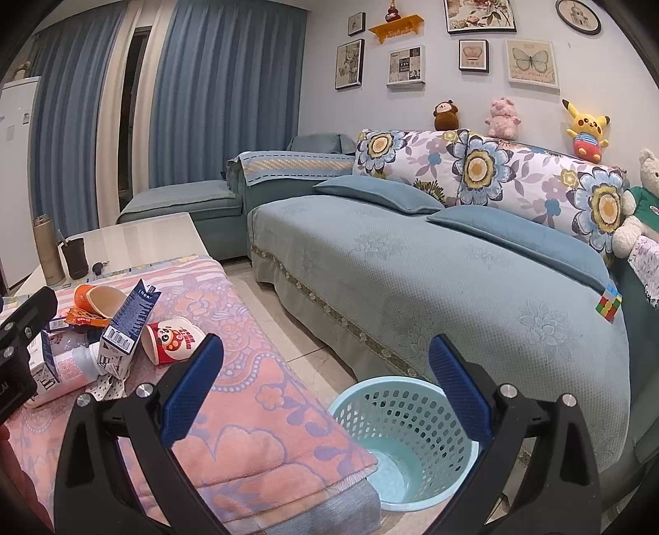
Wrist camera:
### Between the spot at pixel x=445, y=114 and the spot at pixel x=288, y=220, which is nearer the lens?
spot at pixel x=288, y=220

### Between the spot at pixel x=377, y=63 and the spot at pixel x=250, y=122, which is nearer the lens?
spot at pixel x=377, y=63

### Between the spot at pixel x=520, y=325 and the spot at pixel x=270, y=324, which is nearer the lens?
spot at pixel x=520, y=325

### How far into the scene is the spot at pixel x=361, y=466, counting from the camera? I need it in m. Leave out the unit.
0.173

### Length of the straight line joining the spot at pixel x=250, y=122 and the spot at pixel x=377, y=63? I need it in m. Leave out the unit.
1.321

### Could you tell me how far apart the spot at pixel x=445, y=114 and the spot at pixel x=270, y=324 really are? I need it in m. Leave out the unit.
1.368

